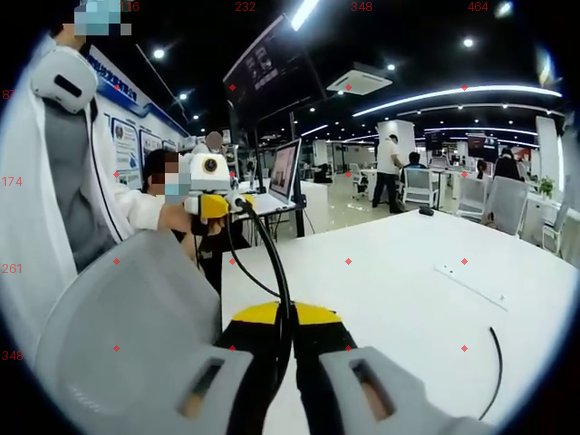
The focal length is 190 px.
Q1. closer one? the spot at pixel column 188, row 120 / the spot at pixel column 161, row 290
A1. The spot at pixel column 161, row 290 is closer to the camera.

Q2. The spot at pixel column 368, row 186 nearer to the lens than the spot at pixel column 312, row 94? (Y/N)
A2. N.

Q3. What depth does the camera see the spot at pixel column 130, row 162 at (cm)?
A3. About 170cm.

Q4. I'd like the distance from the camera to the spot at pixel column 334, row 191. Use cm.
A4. Roughly 516cm.

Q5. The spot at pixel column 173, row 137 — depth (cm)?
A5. Maybe 344cm.

